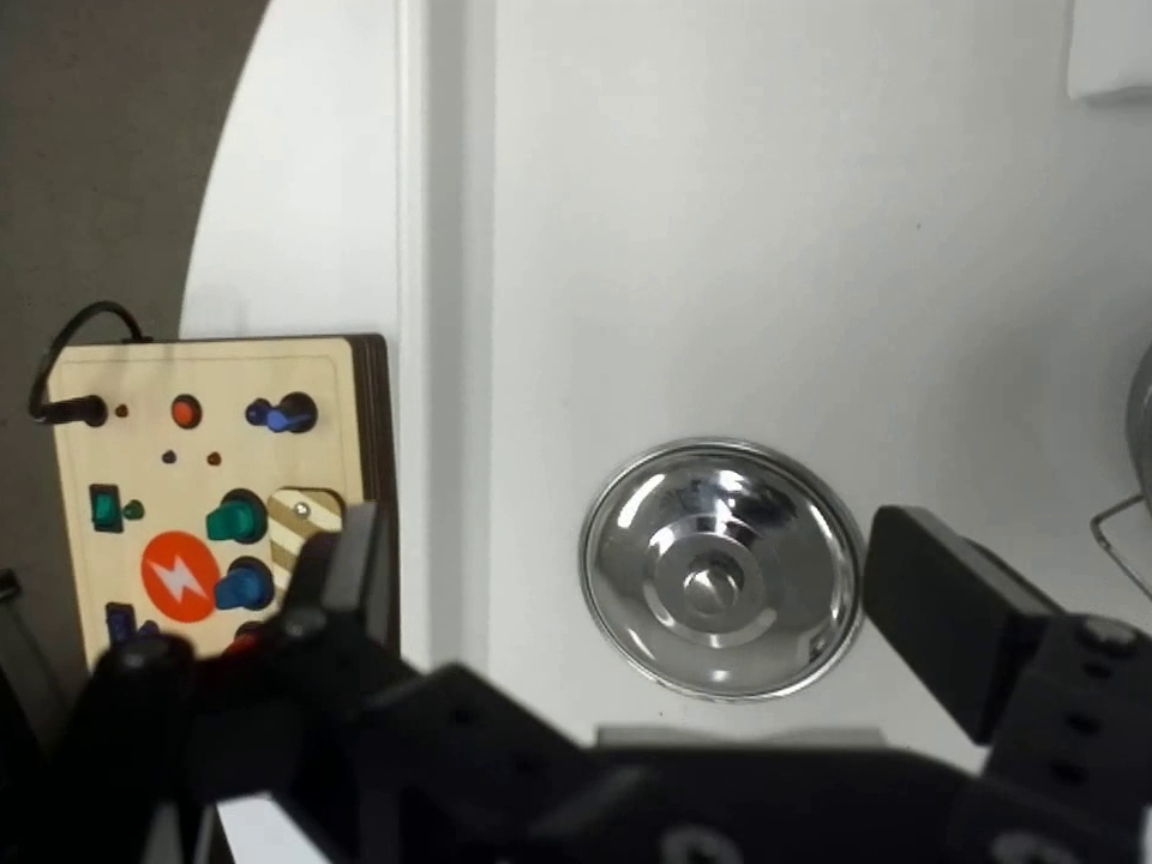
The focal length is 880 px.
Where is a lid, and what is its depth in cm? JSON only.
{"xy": [720, 544], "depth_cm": 30.0}
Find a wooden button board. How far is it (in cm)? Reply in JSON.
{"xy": [229, 460], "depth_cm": 35.1}
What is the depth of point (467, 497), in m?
0.34
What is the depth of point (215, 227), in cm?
36.7
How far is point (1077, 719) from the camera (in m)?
0.09
